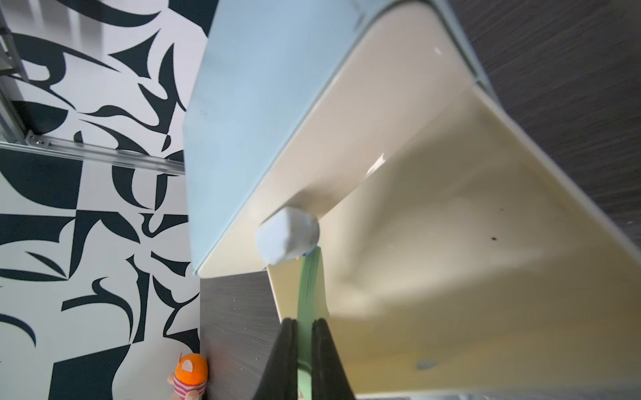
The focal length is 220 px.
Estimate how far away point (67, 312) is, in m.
0.52
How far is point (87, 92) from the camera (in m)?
0.46
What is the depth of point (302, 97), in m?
0.07
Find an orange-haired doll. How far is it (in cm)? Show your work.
Location: (188, 379)
Opposite edges: (168, 376), (207, 376)
Size in the image = 207 - 168 = 39 px
Real size ~ 9.9 cm
Depth = focal length * real size / size in the image = 220 * 9.9 / 39 = 55.8 cm
